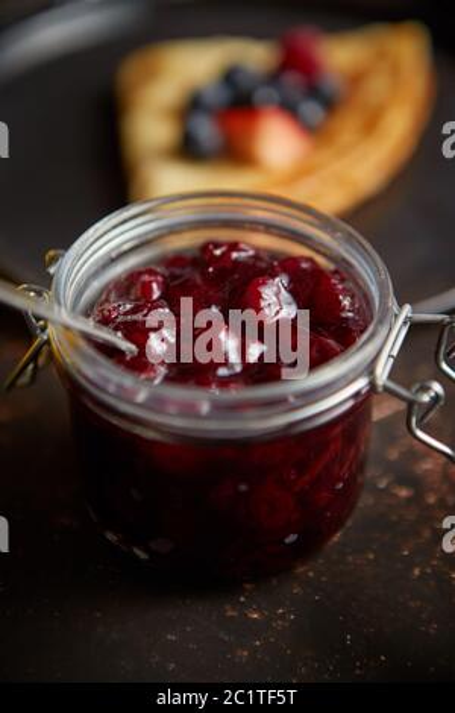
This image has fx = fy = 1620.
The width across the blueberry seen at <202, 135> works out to 0.013 meters.
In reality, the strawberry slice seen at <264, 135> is 0.021 meters wide.
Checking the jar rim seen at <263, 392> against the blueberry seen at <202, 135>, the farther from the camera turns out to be the blueberry.
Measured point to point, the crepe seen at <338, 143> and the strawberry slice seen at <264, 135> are 0.029 meters apart.
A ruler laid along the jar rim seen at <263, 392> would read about 0.081 meters.
